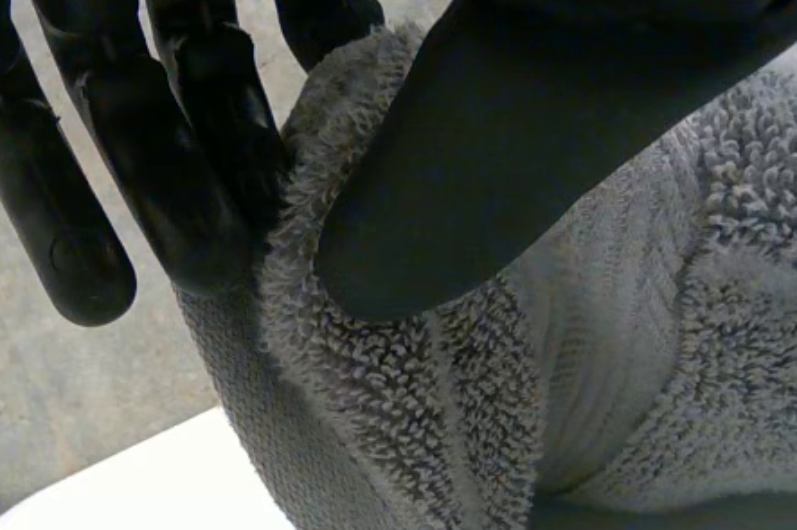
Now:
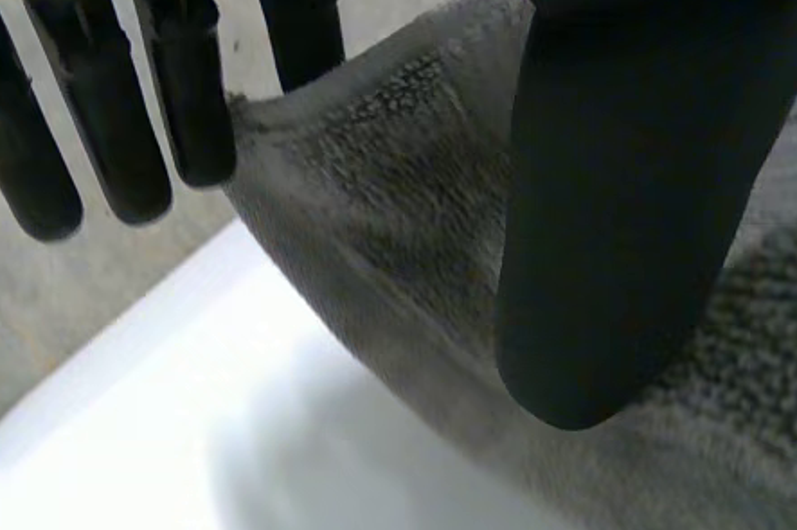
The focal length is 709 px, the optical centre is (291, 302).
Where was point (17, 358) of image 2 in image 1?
[45, 454]
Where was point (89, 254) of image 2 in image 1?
[133, 383]
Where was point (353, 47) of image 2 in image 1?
hidden
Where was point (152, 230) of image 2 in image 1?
[189, 376]
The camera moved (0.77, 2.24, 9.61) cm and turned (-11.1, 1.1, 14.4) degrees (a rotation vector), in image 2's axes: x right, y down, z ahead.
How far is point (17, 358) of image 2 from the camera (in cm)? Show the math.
In image 1: (45, 454)
Lens distortion: small
Corrected for the turn = (45, 454) rotated by (11.1, -1.1, -14.4) degrees = (65, 373)
Disparity in x = 65 - 17 = 48 px
Pixels from centre = 65 - 291 = -226 px
Depth = (focal length * move right - pixels from centre * move ahead) / disparity = (709 * 0.77 - (-226) * 9.61) / 48 = (545.93 - (-2171.86)) / 48 = 2717.79 / 48 = 56.6 cm
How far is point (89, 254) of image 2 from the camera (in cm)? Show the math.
In image 1: (133, 383)
Lens distortion: small
Corrected for the turn = (133, 383) rotated by (11.1, -1.1, -14.4) degrees = (128, 285)
Disparity in x = 128 - 89 = 39 px
Pixels from centre = 128 - 291 = -163 px
Depth = (focal length * move right - pixels from centre * move ahead) / disparity = (709 * 0.77 - (-163) * 9.61) / 39 = (545.93 - (-1566.43)) / 39 = 2112.36 / 39 = 54.2 cm
